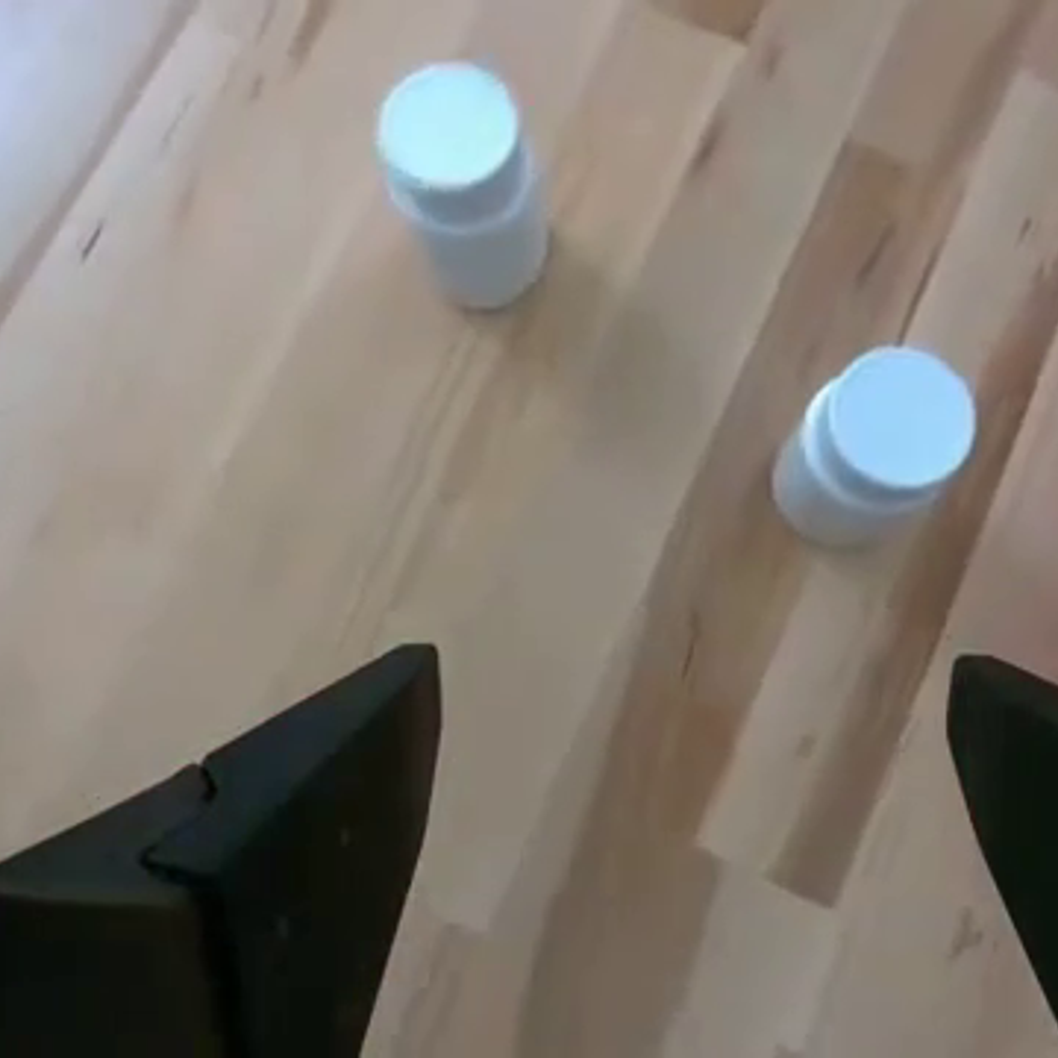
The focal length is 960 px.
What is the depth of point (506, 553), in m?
0.290
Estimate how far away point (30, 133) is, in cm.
31.4
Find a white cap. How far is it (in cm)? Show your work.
Position in the image: (451, 148)
Edges: (451, 63), (451, 221)
Size in pixels = 221 - 63 = 158 px
Actual size ~ 4.0 cm
Depth = focal length * actual size / size in pixels = 960 * 4.0 / 158 = 24.3 cm
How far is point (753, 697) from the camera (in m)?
0.283
